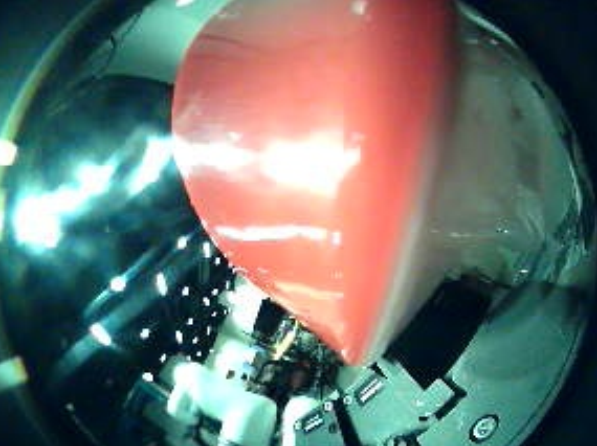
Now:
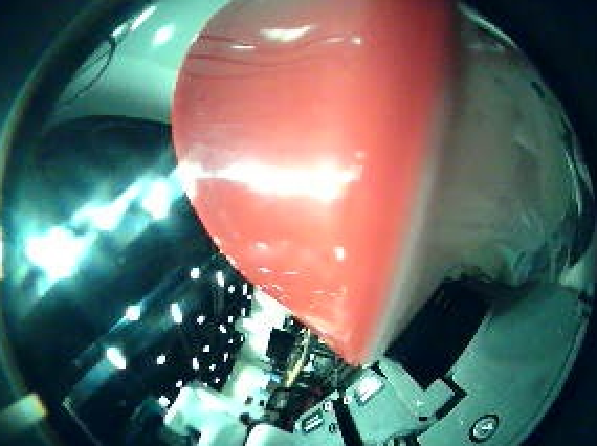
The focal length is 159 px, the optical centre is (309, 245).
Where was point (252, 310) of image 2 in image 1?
[236, 283]
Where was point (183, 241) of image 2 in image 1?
[171, 210]
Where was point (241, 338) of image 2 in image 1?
[225, 311]
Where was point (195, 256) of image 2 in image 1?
[183, 225]
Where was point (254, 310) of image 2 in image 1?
[238, 283]
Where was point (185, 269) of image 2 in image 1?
[172, 238]
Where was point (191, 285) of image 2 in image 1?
[177, 256]
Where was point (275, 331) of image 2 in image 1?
[264, 302]
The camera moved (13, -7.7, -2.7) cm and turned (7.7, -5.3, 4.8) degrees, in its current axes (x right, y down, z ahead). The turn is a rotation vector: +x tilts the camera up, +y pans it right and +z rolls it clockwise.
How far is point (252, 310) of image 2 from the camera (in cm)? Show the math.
Match in image 1: (236, 283)
Lens distortion: too large to triangulate
Depth ~ 592.9 cm
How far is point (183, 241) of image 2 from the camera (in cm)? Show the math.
Match in image 1: (171, 210)
Lens distortion: too large to triangulate
Depth ~ 281.4 cm
